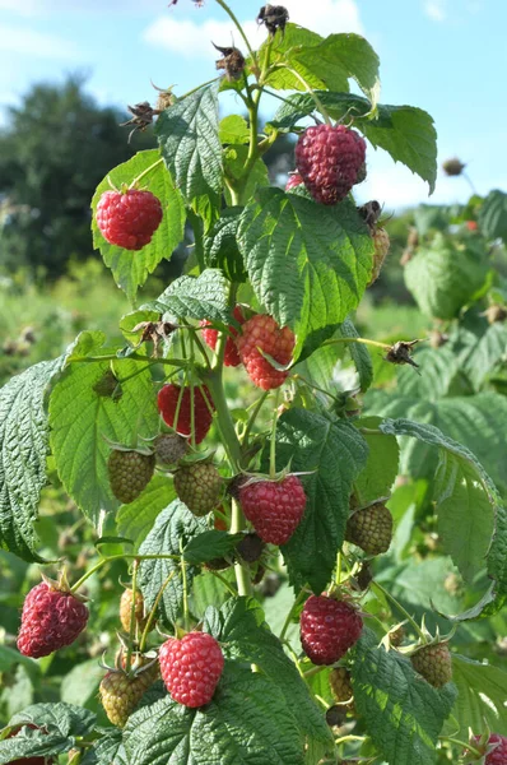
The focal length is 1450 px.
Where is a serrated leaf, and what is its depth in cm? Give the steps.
Pixel: (97, 426)
Endpoints: (78, 504), (117, 360)
Size in pixels = sqrt((117 - 78)^2 + (504 - 360)^2) = 149 px
Real size ≈ 5.0 cm
Distance from the camera = focal length * real size / size in pixels = 1450 * 5.0 / 149 = 48.7 cm
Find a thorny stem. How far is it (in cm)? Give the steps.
Pixel: (131, 617)
Endpoints: (128, 671), (136, 559)
Size in pixels = sqrt((136 - 128)^2 + (671 - 559)^2) = 112 px
Real size ≈ 3.6 cm
Distance from the camera = focal length * real size / size in pixels = 1450 * 3.6 / 112 = 46.6 cm
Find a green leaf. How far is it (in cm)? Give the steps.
Pixel: (320, 488)
Endpoints: (316, 592), (321, 416)
Size in pixels = sqrt((321 - 316)^2 + (592 - 416)^2) = 176 px
Real size ≈ 5.4 cm
Distance from the camera = focal length * real size / size in pixels = 1450 * 5.4 / 176 = 44.5 cm
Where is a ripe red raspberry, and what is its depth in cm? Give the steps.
Pixel: (330, 161)
Endpoints: (326, 203), (331, 125)
Size in pixels = sqrt((331 - 326)^2 + (203 - 125)^2) = 78 px
Real size ≈ 2.3 cm
Distance from the camera = focal length * real size / size in pixels = 1450 * 2.3 / 78 = 42.8 cm
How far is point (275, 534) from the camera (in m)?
0.430
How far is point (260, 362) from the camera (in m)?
0.448
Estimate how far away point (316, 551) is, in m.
0.441
